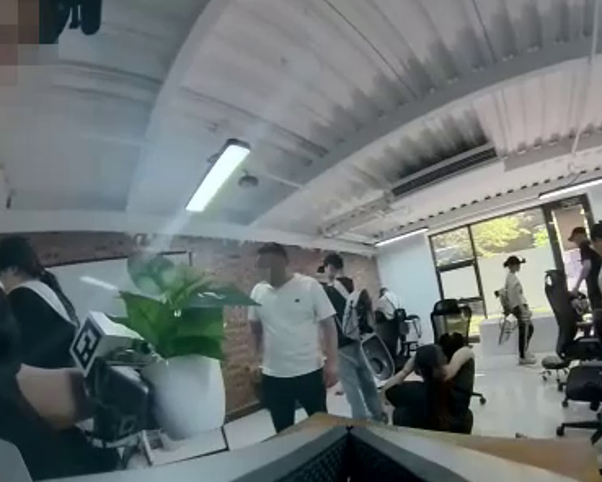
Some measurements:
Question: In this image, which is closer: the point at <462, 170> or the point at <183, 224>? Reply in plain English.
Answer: The point at <462, 170>.

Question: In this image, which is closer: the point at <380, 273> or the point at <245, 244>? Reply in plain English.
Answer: The point at <245, 244>.

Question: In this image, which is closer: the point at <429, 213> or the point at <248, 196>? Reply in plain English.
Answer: The point at <248, 196>.

